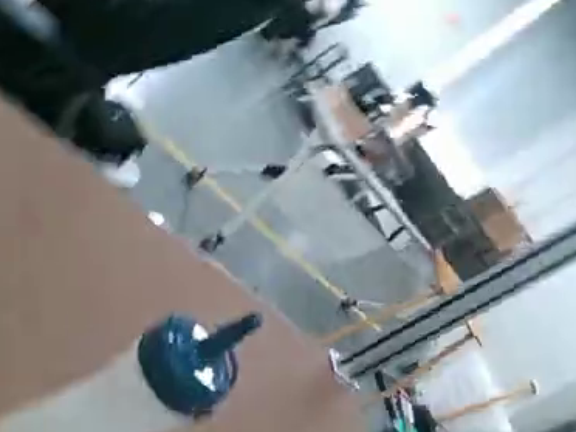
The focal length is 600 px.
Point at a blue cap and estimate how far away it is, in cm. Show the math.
Pixel: (189, 366)
Edge pixels: (199, 323), (201, 415)
Span in pixels = √((201 - 199)² + (415 - 323)²) = 92 px
Actual span ≈ 4.9 cm
Depth = focal length · actual span / span in pixels = 600 · 4.9 / 92 = 32.0 cm
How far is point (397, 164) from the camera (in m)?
2.630
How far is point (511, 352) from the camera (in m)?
3.595
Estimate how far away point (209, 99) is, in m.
3.828
